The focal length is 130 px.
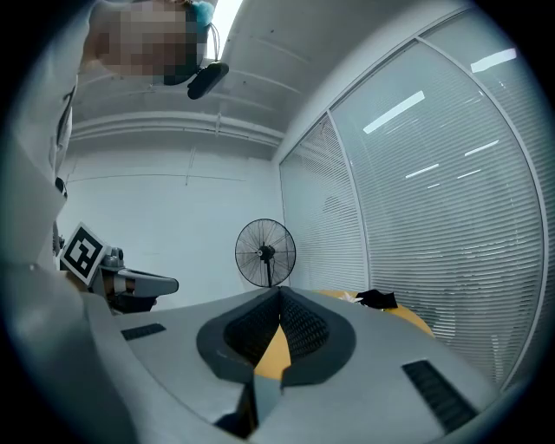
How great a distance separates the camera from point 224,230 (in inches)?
65.95

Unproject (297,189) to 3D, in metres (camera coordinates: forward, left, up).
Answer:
(1.569, -0.215, 0.392)

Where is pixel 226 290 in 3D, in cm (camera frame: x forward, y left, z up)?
(153.8, 69.3, -90.5)

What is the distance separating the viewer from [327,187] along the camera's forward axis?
1.143 metres

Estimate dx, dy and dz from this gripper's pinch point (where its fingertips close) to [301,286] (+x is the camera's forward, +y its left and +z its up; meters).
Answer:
(1.326, -0.264, -0.714)

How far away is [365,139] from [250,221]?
1.626 meters

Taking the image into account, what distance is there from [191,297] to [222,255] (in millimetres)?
699

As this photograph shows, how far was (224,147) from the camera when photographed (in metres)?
1.914

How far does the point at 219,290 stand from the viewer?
1.502m

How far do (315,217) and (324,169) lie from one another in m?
0.476

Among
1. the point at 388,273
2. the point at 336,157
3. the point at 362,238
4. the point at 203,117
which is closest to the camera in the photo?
the point at 388,273

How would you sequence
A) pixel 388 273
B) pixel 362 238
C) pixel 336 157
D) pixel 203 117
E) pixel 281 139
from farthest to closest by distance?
pixel 281 139, pixel 203 117, pixel 336 157, pixel 362 238, pixel 388 273

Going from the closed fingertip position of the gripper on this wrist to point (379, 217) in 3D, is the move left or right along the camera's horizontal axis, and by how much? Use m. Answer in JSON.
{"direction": "right", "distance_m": 0.657}

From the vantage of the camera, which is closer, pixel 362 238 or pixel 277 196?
pixel 362 238

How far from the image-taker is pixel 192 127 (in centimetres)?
136.3

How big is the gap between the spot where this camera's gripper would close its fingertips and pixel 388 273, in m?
0.923

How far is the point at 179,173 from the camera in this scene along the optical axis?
60.45 inches

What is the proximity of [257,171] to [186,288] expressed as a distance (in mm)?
2012

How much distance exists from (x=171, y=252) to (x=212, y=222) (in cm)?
65.8

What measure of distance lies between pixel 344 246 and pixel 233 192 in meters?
1.605

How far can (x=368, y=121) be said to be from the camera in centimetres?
72.1

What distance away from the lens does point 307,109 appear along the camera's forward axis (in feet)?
4.379

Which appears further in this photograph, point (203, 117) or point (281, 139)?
point (281, 139)

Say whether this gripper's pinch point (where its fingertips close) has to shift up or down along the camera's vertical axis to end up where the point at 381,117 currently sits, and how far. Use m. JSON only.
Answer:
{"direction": "up", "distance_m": 0.782}

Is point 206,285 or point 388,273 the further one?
point 206,285

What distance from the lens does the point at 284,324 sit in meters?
0.095

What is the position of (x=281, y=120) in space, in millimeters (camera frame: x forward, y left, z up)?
(1920, -33, 1744)
